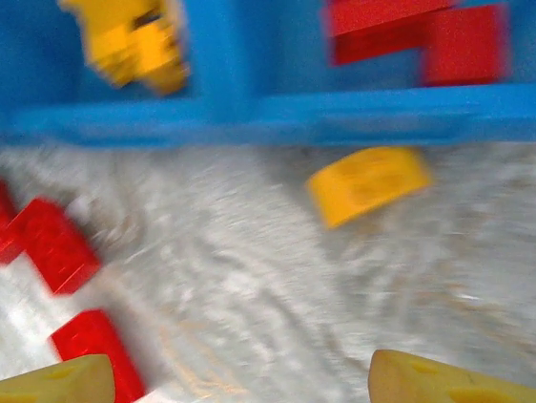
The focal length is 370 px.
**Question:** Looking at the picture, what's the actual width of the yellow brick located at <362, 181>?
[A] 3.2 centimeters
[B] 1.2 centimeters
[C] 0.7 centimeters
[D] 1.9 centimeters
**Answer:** [A]

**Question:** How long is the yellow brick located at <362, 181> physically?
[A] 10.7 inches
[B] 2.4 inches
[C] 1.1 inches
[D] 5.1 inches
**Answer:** [B]

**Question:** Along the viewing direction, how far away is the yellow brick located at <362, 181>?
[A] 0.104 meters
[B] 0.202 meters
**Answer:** [B]

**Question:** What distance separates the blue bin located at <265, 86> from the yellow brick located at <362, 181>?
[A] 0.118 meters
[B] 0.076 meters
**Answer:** [B]

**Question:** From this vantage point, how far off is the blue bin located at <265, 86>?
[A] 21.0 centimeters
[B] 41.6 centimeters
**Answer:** [A]

